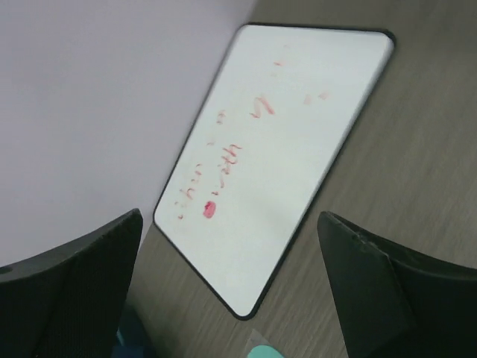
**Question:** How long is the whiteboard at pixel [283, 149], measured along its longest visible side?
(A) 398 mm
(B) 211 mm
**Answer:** (A) 398 mm

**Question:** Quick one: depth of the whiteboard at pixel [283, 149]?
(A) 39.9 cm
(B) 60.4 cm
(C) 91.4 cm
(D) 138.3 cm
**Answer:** (A) 39.9 cm

